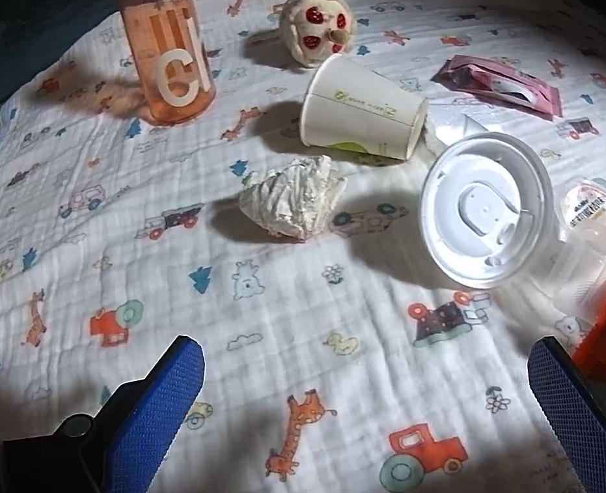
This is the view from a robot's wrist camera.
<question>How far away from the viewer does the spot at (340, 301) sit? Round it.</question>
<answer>24 cm.</answer>
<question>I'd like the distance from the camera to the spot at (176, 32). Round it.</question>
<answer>31 cm.</answer>
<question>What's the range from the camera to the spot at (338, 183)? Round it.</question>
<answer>26 cm.</answer>
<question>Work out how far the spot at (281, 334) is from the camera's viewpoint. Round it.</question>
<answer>23 cm.</answer>
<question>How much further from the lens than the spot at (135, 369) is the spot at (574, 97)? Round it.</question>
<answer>11 cm.</answer>
